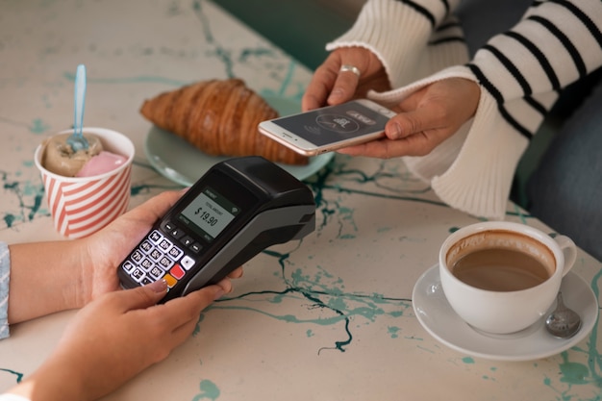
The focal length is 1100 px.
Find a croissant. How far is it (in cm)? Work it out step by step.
Pixel: (219, 119)
Edge pixels: (146, 100), (306, 158)
Size in the image = sqrt((306 - 146)**2 + (158 - 100)**2) = 170 px
Physical size ~ 17.0 cm
Depth = focal length * physical size / size in the image = 1100 * 17.0 / 170 = 110.0 cm
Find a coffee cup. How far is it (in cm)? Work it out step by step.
Pixel: (503, 274)
Edge pixels: (441, 283), (573, 263)
Size in the image = sqrt((573 - 441)**2 + (283 - 263)**2) = 134 px
Physical size ~ 10.3 cm
Depth = focal length * physical size / size in the image = 1100 * 10.3 / 134 = 84.6 cm
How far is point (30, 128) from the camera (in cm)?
114.4
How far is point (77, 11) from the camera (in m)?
1.401
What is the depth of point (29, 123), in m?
1.152
